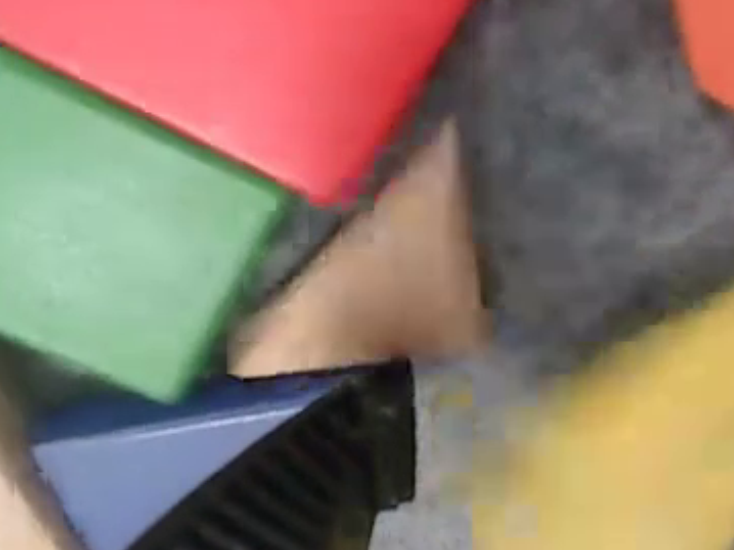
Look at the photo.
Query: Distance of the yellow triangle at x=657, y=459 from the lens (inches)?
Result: 4.6 inches
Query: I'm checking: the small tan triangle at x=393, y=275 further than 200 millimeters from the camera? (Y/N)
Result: N
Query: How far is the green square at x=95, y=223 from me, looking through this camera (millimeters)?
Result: 114 millimeters
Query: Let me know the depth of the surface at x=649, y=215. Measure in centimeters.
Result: 11.0 centimeters
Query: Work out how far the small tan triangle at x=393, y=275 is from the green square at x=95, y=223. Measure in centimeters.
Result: 3.6 centimeters
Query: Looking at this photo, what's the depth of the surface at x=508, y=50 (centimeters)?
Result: 10.2 centimeters
